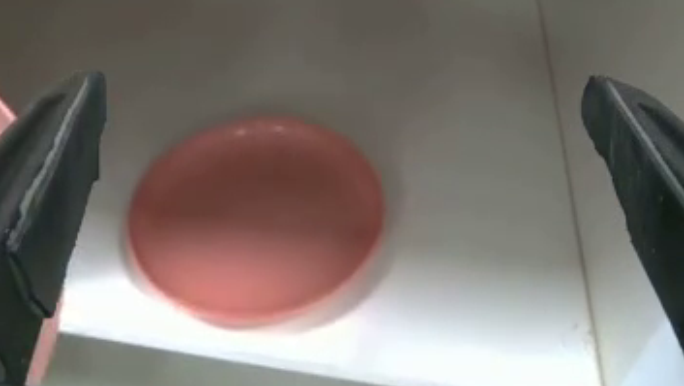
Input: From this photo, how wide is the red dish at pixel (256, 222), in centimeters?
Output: 17.8
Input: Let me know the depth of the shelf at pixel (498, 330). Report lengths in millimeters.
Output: 379
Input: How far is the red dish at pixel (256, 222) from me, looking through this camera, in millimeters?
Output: 428
